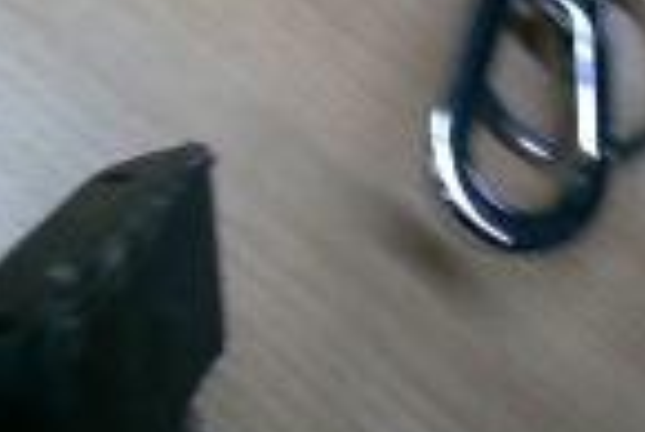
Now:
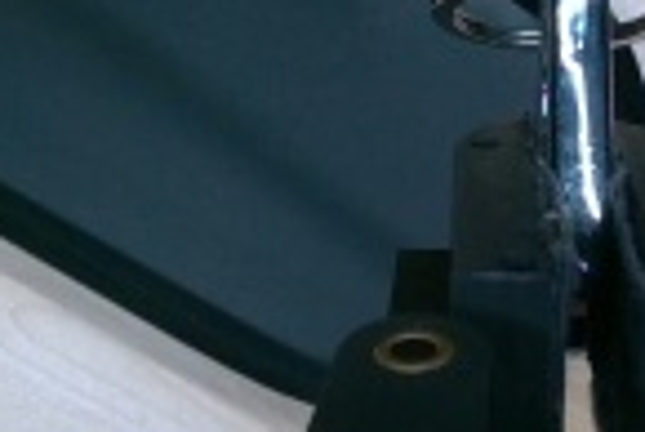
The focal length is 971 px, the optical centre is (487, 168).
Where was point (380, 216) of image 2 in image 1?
out of view
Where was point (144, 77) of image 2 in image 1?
out of view
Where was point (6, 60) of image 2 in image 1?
out of view
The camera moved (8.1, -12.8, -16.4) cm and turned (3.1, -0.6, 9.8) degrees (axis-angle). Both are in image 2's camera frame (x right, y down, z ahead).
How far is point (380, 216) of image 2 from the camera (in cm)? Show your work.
In image 1: out of view, so can't triangulate
Estimated depth: about 30.5 cm
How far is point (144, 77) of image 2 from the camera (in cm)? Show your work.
In image 1: out of view, so can't triangulate
Estimated depth: about 31.0 cm
